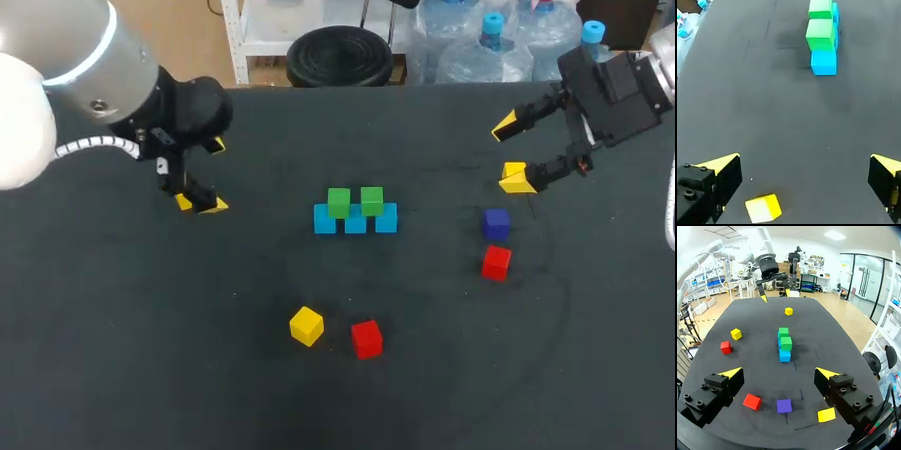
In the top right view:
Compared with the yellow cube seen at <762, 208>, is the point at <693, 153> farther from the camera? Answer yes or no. Yes.
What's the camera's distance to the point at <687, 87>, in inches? 12.9
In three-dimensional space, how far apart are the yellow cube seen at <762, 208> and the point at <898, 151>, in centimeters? 17.7
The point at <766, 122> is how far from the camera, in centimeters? 24.9
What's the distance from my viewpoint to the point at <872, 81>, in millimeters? 214
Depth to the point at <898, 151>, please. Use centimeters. 18.2
